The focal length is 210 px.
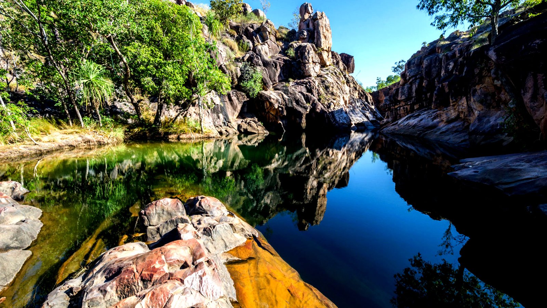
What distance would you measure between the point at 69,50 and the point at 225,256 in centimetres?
2117

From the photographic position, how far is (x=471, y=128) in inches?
800

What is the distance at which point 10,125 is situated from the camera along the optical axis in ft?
40.0

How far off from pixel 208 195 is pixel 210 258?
5349 mm

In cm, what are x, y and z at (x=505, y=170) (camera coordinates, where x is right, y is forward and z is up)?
(997, 912, -71)

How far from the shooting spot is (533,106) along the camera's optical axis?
11.6 meters

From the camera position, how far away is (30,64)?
14906 millimetres

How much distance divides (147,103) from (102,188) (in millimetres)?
19989

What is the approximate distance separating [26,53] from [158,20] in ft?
34.1

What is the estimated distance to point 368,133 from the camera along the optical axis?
39.7 meters

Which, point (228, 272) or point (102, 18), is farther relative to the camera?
point (102, 18)

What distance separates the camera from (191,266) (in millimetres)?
3135

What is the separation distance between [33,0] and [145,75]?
714cm

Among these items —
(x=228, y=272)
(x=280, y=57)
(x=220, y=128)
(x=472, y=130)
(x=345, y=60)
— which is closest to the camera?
(x=228, y=272)

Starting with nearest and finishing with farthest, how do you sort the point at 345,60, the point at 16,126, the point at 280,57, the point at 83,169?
1. the point at 83,169
2. the point at 16,126
3. the point at 280,57
4. the point at 345,60

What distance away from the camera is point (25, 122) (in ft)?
41.0

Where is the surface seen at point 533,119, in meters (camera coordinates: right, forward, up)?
(14.41, 11.73, 1.92)

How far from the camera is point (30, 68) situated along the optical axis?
15914 mm

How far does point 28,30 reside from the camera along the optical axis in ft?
48.6

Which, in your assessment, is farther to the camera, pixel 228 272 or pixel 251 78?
pixel 251 78

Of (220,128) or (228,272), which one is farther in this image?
(220,128)

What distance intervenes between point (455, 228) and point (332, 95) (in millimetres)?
41484

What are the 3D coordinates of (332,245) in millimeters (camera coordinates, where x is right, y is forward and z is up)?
(1547, 5523, -2376)
